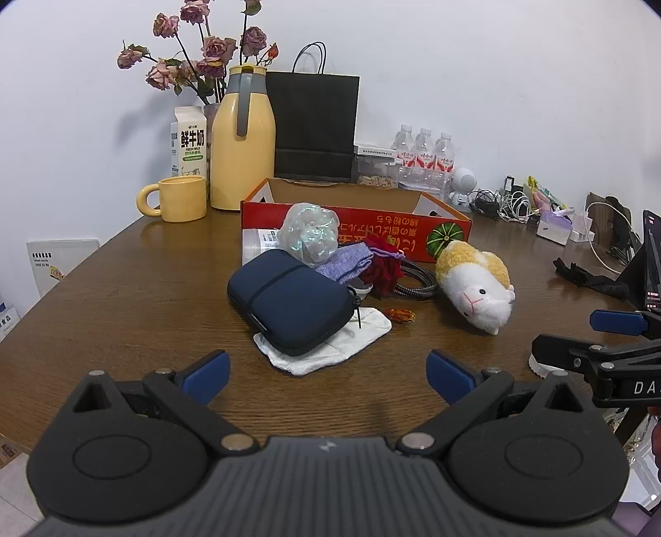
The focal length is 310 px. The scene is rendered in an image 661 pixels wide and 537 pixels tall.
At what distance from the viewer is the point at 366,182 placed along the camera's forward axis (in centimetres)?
73.4

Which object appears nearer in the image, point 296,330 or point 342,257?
point 296,330

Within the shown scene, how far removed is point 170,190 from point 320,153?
0.363 m

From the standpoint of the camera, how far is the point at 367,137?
791 millimetres

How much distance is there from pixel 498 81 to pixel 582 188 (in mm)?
553

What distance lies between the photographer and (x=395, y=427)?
0.179 meters

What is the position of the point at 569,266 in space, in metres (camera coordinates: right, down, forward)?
(0.507, -0.020, 0.504)

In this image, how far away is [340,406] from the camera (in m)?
0.195

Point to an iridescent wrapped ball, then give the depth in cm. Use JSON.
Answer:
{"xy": [307, 233], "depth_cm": 27.2}

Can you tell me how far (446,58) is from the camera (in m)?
0.685

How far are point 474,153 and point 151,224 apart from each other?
2.897 feet

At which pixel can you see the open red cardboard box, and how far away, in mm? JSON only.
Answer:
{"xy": [413, 231], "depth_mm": 390}

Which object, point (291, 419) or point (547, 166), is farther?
point (547, 166)

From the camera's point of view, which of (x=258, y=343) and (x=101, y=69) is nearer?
(x=258, y=343)

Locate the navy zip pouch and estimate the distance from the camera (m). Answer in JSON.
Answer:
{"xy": [288, 301], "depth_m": 0.219}

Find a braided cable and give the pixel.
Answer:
(413,279)

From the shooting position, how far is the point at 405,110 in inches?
29.92

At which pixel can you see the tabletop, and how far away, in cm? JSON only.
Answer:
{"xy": [123, 298], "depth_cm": 28.4}

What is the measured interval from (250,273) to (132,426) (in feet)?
0.683

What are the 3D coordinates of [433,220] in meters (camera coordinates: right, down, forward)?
(0.139, -0.073, 0.384)

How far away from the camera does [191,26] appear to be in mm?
601

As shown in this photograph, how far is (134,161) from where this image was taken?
763 mm

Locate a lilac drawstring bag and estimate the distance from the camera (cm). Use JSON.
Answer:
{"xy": [345, 262], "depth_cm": 27.3}
